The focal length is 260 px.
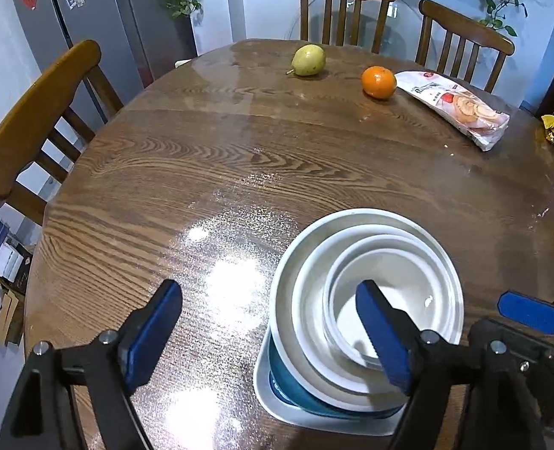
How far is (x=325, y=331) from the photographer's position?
5.57 inches

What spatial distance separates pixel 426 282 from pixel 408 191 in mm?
159

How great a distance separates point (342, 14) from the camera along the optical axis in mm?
832

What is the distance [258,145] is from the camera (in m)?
0.322

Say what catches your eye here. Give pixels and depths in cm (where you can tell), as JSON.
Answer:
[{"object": "round wooden table", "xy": [229, 174], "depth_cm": 29.8}, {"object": "pear", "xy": [308, 60], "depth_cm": 37.7}, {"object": "snack bag", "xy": [459, 106], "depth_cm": 31.5}, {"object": "fridge", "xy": [71, 0]}, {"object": "white square plate", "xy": [271, 402], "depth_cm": 16.0}, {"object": "dark blue bowl", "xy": [292, 392], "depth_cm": 14.8}]

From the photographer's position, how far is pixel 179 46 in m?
1.068

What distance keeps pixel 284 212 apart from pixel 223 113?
19.5 cm

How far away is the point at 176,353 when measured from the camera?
0.651 feet

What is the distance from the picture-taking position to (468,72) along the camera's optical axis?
71.7cm

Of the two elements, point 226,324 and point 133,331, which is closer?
point 133,331

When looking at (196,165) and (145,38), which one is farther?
(145,38)

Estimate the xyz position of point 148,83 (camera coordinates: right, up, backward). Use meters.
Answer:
(-0.596, 0.649, -0.976)

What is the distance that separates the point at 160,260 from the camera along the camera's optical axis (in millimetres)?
244

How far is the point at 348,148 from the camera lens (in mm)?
318

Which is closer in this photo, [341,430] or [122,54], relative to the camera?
[341,430]

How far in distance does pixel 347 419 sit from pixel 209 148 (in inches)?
13.04

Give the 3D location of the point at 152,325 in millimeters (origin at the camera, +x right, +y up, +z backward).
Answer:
(-44, -36, -80)
